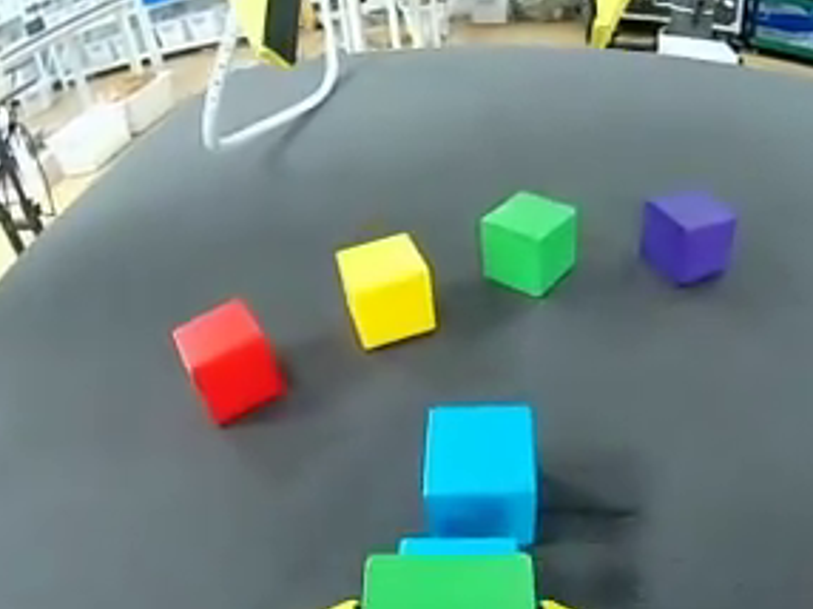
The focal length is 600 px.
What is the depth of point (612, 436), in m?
0.20
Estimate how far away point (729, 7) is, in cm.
275.4
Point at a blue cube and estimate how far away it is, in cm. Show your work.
Position in the image: (481, 470)
Edges: (424, 475), (535, 475)
Size in pixels = 535 - 424 = 111 px
True size ≈ 3.0 cm
Depth = focal length × true size / size in pixels = 600 × 3.0 / 111 = 16.2 cm
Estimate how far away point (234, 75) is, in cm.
53.6
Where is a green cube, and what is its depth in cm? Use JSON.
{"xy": [530, 234], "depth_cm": 23.7}
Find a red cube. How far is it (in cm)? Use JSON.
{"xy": [228, 357], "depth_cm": 20.0}
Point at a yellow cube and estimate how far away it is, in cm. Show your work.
Position in the image: (385, 277)
Edges: (376, 243), (402, 336)
Size in pixels = √((402 - 376)² + (336 - 243)²) = 97 px
True size ≈ 3.9 cm
Depth = focal length × true size / size in pixels = 600 × 3.9 / 97 = 24.1 cm
